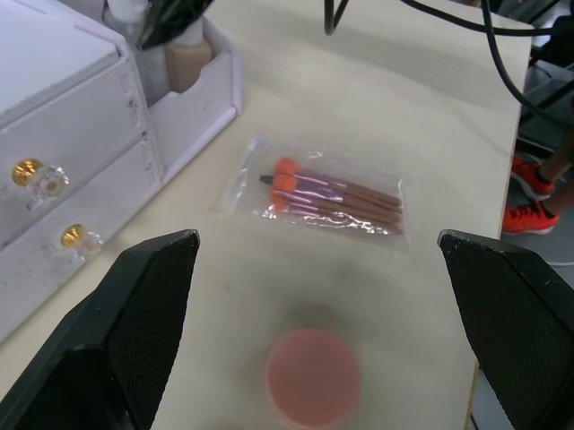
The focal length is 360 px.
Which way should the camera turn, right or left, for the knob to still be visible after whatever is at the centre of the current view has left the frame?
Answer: left
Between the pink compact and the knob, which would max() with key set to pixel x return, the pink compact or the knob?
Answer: the pink compact
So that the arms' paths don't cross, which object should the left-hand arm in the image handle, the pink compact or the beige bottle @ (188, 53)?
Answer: the beige bottle
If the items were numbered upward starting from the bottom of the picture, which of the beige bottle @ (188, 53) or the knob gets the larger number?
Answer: the beige bottle
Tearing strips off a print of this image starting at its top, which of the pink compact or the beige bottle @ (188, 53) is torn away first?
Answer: the beige bottle
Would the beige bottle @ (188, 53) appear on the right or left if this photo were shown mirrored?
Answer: right
